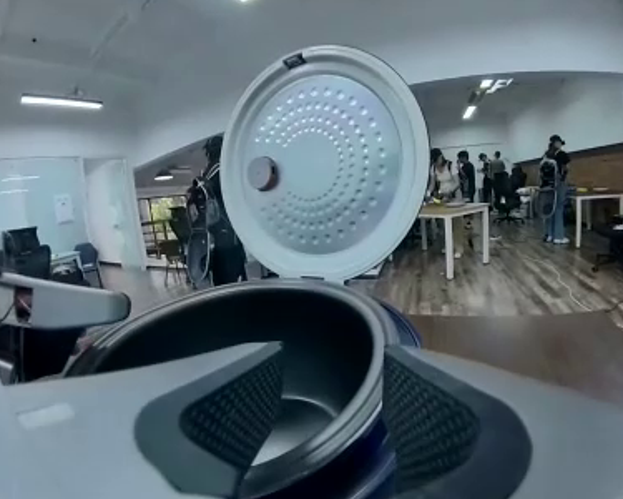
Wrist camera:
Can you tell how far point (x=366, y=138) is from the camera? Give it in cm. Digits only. 24
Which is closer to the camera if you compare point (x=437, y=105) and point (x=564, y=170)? point (x=564, y=170)
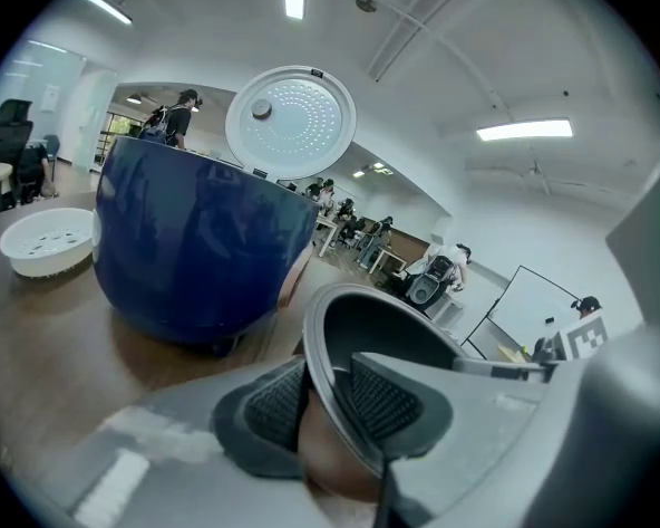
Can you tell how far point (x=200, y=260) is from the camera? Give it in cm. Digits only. 11
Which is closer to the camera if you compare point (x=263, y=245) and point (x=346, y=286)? point (x=263, y=245)
